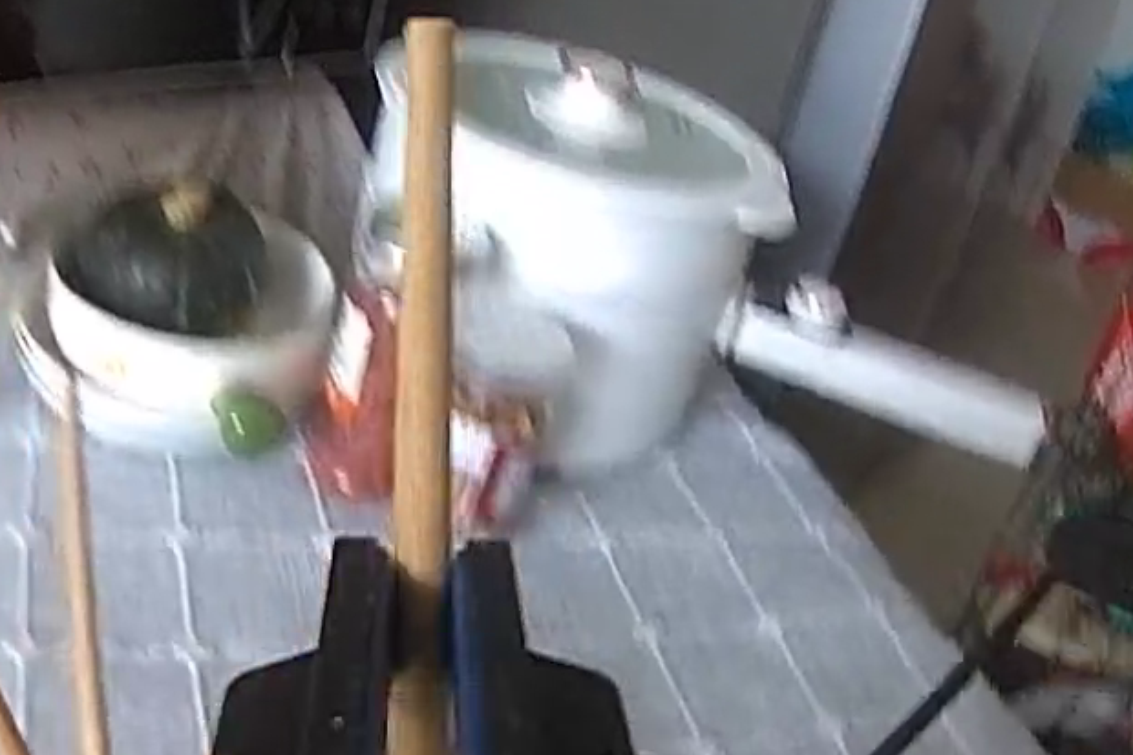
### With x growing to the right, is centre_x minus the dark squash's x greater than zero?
Yes

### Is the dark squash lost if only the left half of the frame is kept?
No

